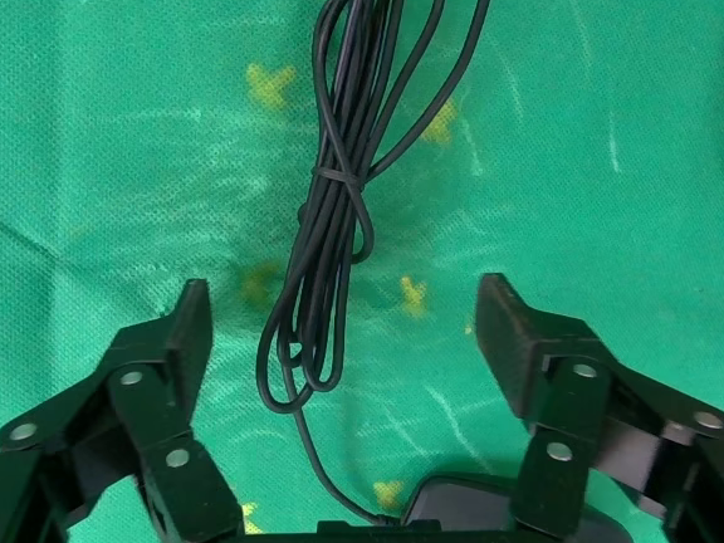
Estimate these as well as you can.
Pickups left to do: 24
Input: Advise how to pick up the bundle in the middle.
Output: Grip it gently around the tied section, without tugging the loose end.
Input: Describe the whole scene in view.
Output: A bundled dark cord lies on a green textured cloth marked with yellow patches and pale streaks. Its lower end runs to a dark, rounded object partly hidden at the bottom edge. Two black gripper fingers reach in from the lower left and lower right.
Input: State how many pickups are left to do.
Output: 24 pickups
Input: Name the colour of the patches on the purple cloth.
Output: Yellow, but the cloth is green.
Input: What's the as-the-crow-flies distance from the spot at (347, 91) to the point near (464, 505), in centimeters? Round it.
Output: 16 cm
